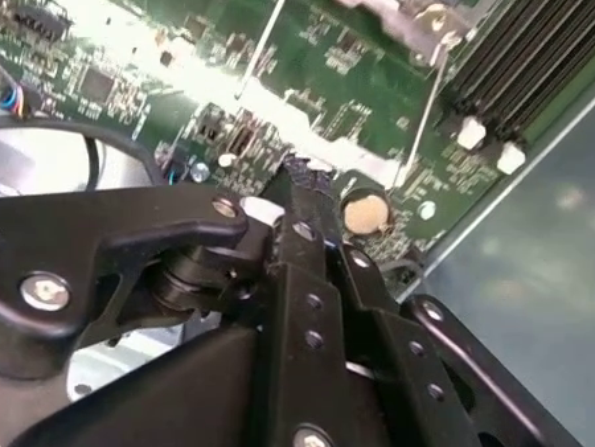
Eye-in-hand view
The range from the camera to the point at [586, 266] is 17.5cm.
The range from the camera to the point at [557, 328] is 19.2cm.
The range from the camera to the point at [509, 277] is 20.1cm.
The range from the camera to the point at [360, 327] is 10.7cm.
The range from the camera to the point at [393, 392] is 8.7cm.
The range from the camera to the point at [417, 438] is 7.7cm.
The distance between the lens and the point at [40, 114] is 20.6cm.
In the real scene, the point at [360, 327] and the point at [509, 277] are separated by 11.6cm, point to point.
